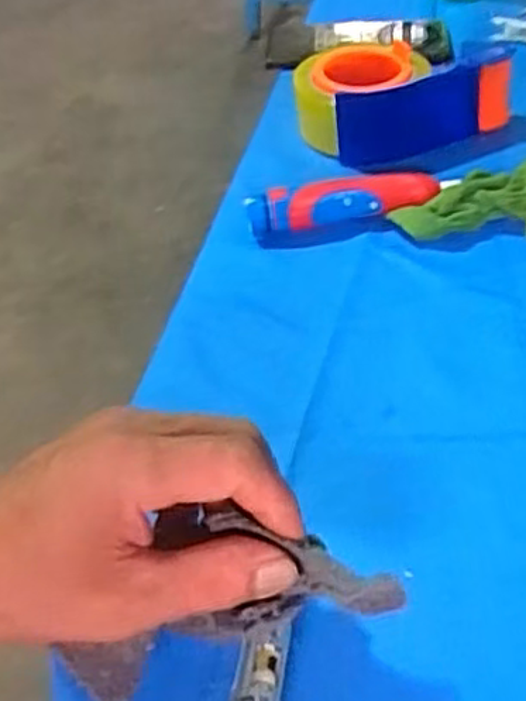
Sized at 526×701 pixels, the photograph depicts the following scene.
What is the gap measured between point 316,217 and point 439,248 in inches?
3.31

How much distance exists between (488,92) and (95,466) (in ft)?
1.420

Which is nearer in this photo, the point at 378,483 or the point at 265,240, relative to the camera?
the point at 378,483

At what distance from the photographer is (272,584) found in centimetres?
32.7

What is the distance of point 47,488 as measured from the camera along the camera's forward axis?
0.312 meters

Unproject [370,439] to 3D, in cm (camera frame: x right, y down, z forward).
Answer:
(5.7, 4.6, 44.3)

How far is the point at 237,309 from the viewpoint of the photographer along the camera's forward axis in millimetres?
517

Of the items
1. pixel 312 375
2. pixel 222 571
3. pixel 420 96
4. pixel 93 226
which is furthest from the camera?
pixel 93 226

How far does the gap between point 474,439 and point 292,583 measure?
0.149 m

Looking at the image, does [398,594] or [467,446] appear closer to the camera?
[398,594]

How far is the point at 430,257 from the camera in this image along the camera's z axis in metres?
0.533

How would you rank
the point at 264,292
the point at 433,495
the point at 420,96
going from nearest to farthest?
1. the point at 433,495
2. the point at 264,292
3. the point at 420,96

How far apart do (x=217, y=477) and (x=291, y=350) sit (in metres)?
0.188

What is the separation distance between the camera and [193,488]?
311 mm

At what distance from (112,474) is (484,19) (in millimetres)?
596

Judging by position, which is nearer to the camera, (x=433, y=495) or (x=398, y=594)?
(x=398, y=594)

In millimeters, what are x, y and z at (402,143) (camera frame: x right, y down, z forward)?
(103, -154, 606)

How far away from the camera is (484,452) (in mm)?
429

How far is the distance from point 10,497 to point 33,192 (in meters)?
1.507

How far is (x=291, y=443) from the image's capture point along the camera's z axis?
1.473 ft

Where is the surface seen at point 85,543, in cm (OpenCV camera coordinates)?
(-6.0, 6.6, 31.0)

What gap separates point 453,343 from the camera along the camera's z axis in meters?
0.480

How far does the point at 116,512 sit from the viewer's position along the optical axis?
0.310 m
